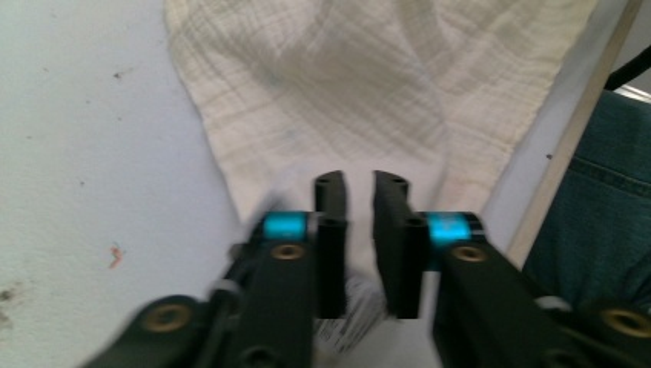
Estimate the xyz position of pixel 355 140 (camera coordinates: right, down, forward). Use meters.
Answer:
(0.017, -0.025, 0.188)

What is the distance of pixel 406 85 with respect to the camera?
0.186 meters

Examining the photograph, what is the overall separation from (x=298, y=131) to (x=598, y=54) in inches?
8.01

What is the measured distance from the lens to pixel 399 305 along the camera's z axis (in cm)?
8.3

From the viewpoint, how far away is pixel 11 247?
16.6 cm

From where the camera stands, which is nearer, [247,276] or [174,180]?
[247,276]

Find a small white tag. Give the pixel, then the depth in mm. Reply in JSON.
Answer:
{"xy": [355, 307], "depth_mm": 126}

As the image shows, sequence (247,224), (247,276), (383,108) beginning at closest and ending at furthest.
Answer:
(247,276) → (247,224) → (383,108)

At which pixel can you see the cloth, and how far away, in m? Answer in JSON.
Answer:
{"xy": [384, 85], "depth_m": 0.189}

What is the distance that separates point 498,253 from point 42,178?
230 mm

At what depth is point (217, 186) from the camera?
17.8cm

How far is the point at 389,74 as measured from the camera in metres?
0.186

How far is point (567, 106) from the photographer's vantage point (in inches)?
7.71

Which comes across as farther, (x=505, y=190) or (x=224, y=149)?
(x=224, y=149)

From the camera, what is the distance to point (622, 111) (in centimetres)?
28.2

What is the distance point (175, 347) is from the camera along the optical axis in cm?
5.1

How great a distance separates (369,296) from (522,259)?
7.4cm

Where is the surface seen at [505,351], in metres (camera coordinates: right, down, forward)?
(0.025, 0.024, 0.047)

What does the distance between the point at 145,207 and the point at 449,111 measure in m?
0.178
